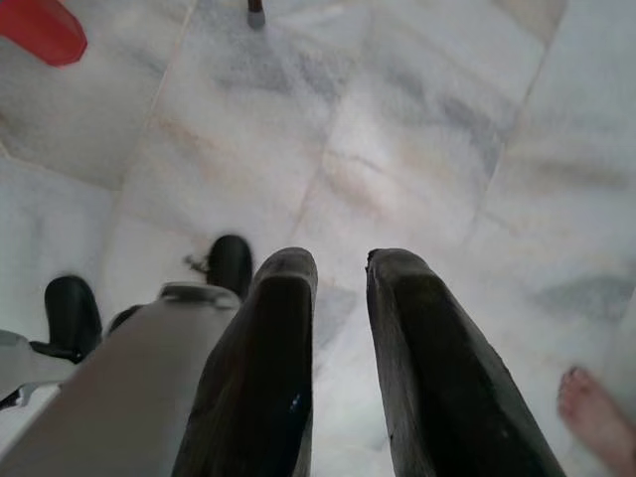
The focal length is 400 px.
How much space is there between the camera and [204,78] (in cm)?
62.3

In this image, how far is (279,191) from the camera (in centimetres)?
64.1

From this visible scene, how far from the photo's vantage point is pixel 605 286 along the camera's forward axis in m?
0.703

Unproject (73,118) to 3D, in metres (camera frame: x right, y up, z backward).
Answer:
(-0.372, 0.175, -0.610)

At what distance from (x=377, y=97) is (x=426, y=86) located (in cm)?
8.5

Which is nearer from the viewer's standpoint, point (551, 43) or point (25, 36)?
point (25, 36)

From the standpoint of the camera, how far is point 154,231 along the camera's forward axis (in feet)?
2.053

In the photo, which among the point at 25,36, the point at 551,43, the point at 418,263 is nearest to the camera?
the point at 418,263

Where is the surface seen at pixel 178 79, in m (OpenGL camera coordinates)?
(-0.215, 0.239, -0.621)

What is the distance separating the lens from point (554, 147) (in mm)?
671

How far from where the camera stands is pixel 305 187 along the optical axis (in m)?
0.643

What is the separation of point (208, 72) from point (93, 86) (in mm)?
174

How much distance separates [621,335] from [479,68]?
1.800 feet

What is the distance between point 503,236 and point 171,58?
61.3 centimetres

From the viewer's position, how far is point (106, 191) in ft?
2.025

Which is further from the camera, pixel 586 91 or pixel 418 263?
pixel 586 91

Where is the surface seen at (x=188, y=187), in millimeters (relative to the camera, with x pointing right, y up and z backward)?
(-203, 72, -631)

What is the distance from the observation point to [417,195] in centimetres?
65.5

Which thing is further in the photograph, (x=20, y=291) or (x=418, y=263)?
(x=20, y=291)

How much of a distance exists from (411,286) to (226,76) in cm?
63.1

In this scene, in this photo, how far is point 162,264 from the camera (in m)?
0.629

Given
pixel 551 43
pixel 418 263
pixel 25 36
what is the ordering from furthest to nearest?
1. pixel 551 43
2. pixel 25 36
3. pixel 418 263

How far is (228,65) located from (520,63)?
479mm
